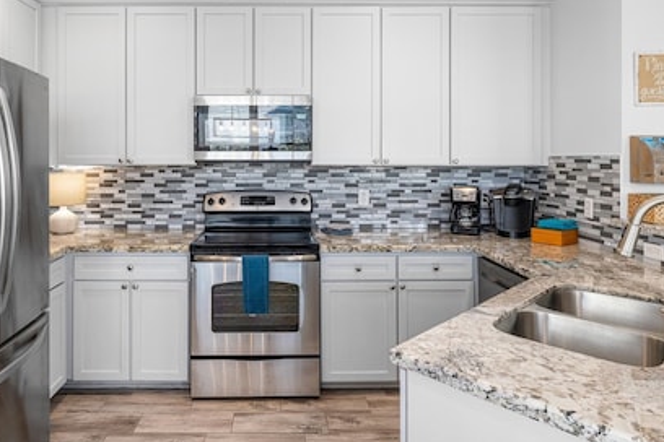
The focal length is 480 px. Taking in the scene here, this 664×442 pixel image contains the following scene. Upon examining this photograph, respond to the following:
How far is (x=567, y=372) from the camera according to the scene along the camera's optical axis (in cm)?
114

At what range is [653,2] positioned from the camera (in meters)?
2.47

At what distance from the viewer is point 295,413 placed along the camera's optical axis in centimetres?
273

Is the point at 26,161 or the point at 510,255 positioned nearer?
the point at 26,161

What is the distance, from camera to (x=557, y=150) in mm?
3119

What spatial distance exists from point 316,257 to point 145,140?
1331 millimetres

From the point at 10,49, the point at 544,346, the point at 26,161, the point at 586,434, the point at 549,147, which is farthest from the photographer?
the point at 549,147

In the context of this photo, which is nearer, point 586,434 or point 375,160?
point 586,434

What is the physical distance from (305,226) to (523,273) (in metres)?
1.42

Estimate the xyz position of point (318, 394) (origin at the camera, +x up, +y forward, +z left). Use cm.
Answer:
(-98, 287, 9)

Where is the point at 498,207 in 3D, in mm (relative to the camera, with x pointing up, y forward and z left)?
(104, 3223, -1079)

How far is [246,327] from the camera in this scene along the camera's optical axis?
2.80 meters

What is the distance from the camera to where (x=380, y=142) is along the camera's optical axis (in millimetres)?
3125

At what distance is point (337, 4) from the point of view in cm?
298

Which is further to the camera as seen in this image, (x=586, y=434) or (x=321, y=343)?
(x=321, y=343)

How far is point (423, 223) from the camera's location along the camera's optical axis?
3511mm

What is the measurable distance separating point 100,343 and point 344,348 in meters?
1.44

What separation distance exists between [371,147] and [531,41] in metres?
1.25

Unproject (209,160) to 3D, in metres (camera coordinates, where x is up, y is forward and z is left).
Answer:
(0.39, 2.95, 0.78)

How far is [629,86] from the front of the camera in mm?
2526

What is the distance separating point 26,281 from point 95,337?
1040 millimetres

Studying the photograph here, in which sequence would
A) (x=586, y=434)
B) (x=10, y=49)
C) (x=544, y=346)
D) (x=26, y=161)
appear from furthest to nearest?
(x=10, y=49) → (x=26, y=161) → (x=544, y=346) → (x=586, y=434)

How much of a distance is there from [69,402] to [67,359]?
9.0 inches
